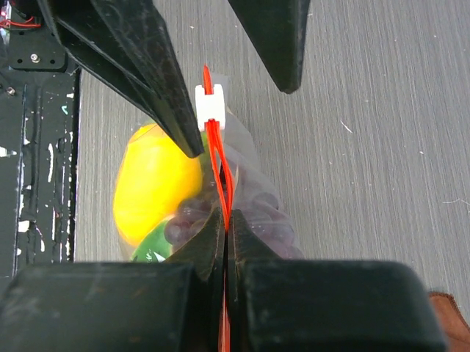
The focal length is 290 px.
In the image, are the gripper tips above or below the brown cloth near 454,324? The gripper tips appear above the brown cloth near 454,324 in the image.
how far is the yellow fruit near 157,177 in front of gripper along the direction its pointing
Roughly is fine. It's 5 centimeters.
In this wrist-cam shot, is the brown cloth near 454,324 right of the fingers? yep
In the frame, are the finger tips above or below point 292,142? In the frame, the finger tips are below point 292,142.
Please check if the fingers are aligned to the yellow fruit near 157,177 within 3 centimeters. nope
